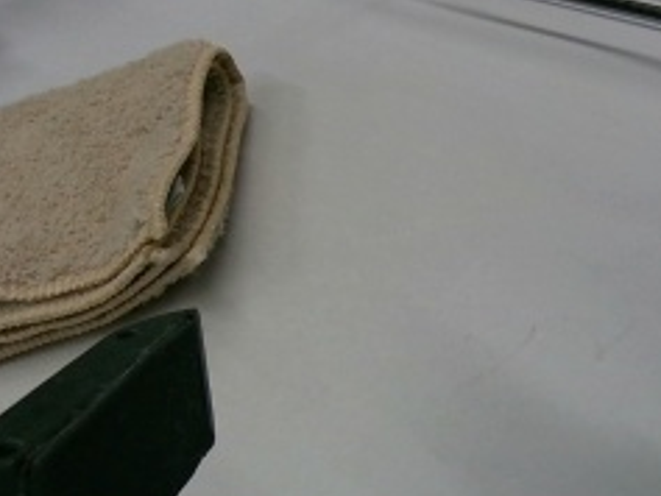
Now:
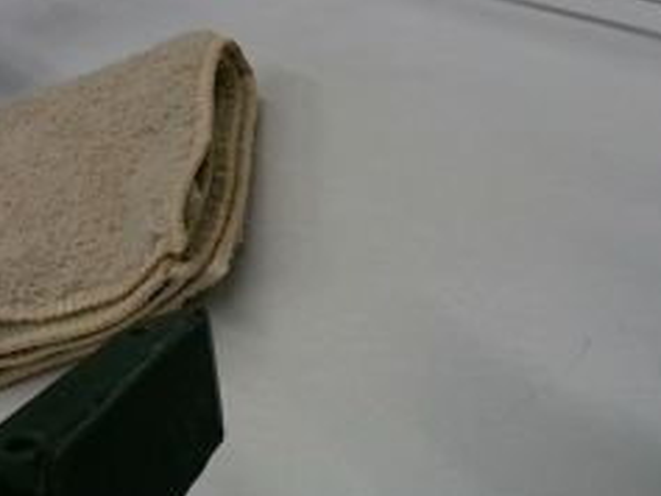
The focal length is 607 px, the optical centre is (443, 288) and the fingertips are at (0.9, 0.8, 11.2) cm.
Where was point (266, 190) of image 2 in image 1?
[249, 188]
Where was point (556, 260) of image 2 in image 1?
[513, 256]
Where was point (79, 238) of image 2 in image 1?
[71, 227]
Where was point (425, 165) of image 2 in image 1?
[398, 168]
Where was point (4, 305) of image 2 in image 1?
out of view
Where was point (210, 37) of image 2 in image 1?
[203, 46]
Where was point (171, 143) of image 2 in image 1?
[160, 142]
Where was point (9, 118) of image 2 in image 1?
[14, 117]
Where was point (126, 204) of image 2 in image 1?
[117, 197]
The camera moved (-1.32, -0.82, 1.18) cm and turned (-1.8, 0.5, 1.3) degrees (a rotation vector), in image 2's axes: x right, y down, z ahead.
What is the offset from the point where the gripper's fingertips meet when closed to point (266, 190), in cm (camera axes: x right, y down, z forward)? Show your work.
Same point in image 1: (249, 188)
Lens distortion: small
With the camera's turn undone = (249, 188) rotated by (1.8, -0.5, -1.3) degrees = (240, 173)
Shift in x = 240 - 266 = -26 px
Pixels from centre = 240 - 443 = -203 px
Depth = (focal length * move right - pixels from centre * move ahead) / shift = (607 * (-1.32) - (-203) * 1.18) / (-26) = (-801.24 - (-239.54)) / (-26) = -561.7 / (-26) = 21.6 cm
Right of the camera = (x - centre x) * depth / focal length = (266 - 443) * 21.6 / 607 = -6.3 cm
Down from the camera = (y - centre y) * depth / focal length = (190 - 288) * 21.6 / 607 = -3.5 cm
Offset = (right, down, depth) - fingertips = (-6.3, -3.5, 21.6) - (0.9, 0.8, 11.2) = (-7.2, -4.3, 10.4) cm
Is that point where the fingertips would close? no
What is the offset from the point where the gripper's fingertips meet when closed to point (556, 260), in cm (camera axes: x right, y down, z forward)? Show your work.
Same point in image 1: (513, 256)
Lens distortion: small
With the camera's turn undone = (513, 256) rotated by (1.8, -0.5, -1.3) degrees = (507, 235)
Shift in x = 507 - 556 = -49 px
Pixels from centre = 507 - 443 = 64 px
Depth = (focal length * move right - pixels from centre * move ahead) / shift = (607 * (-1.32) - 64 * 1.18) / (-49) = (-801.24 - 75.52) / (-49) = -876.76 / (-49) = 17.9 cm
Right of the camera = (x - centre x) * depth / focal length = (556 - 443) * 17.9 / 607 = 3.3 cm
Down from the camera = (y - centre y) * depth / focal length = (260 - 288) * 17.9 / 607 = -0.8 cm
Offset = (right, down, depth) - fingertips = (3.3, -0.8, 17.9) - (0.9, 0.8, 11.2) = (2.4, -1.6, 6.7) cm
Is that point where the fingertips would close? no
